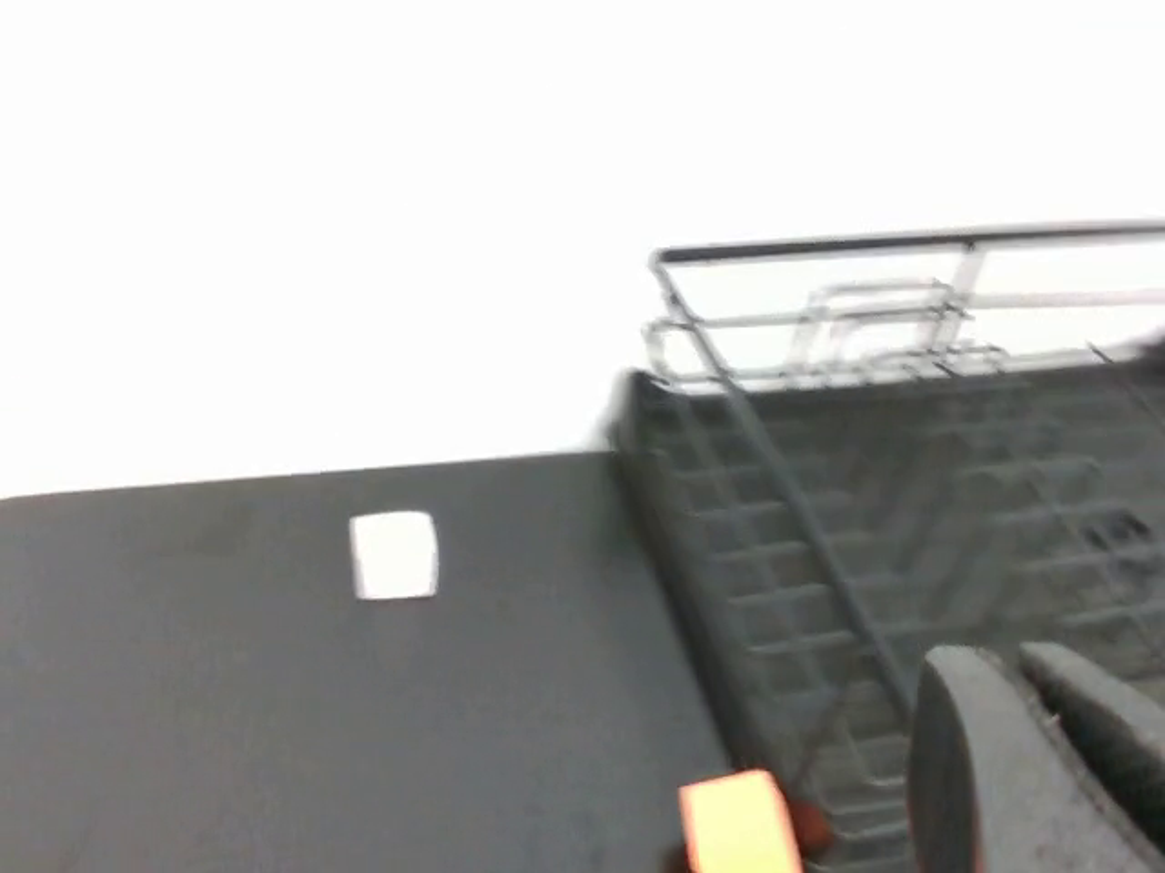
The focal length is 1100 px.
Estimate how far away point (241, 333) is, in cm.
60.1
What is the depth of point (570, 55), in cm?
54.2
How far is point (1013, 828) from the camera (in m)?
0.078
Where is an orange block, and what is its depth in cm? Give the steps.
Pixel: (738, 828)
Opposite edges: (684, 835), (789, 819)
Apparent span = sqrt((789 - 684)^2 + (835 - 819)^2) = 106 px
Real span: about 4.6 cm
Depth = focal length * real span / apparent span = 1100 * 4.6 / 106 = 47.7 cm
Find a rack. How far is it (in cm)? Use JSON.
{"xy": [887, 455], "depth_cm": 73.0}
